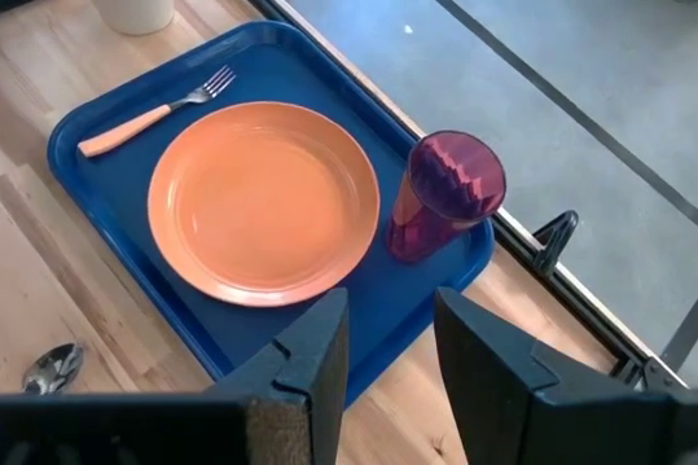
(1) what move, relative to the hand itself, reaches the spoon
Report lengths in mm. No need to be exact.
Solution: 302 mm to the left, then 209 mm down, then 227 mm forward.
(2) Does the TCP fall short of the cup at <453, 185> after 100 mm along its heading? True or false?
Solution: True.
(3) Please report the distance between the fingertips and the plate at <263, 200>. Report lengths in mm. No need to be exact.
Solution: 405 mm.
(4) Quick one: is the cup at <453, 185> leftward of the tool tip? True or false?
Solution: False.
